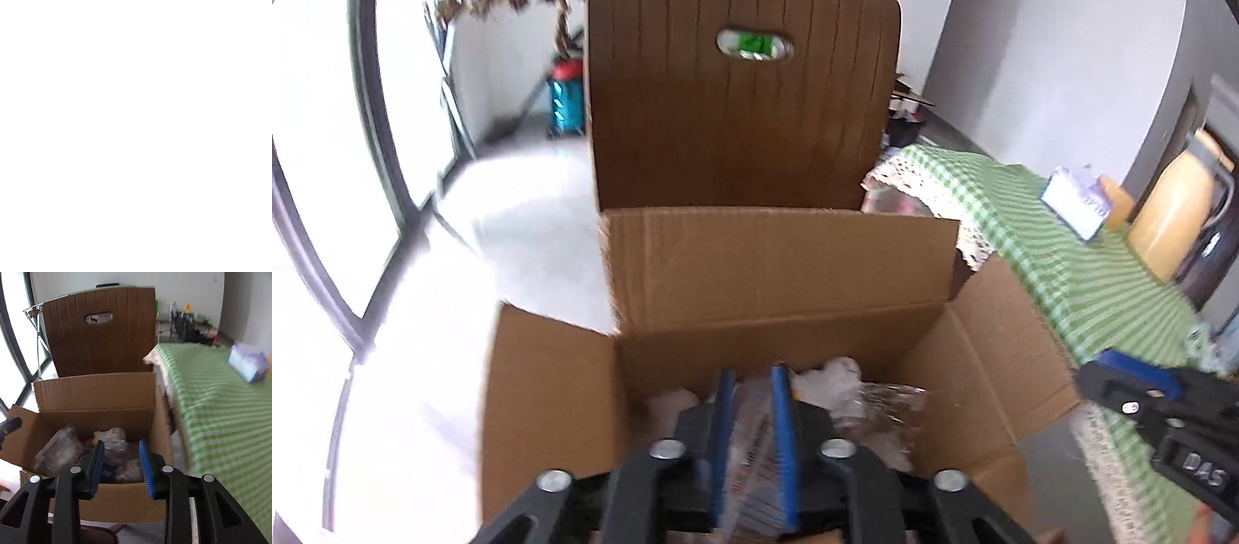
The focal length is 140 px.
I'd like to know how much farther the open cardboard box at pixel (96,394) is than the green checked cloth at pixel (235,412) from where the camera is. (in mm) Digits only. 89
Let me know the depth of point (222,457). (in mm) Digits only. 149
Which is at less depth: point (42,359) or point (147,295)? point (147,295)
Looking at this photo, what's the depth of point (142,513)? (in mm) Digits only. 188
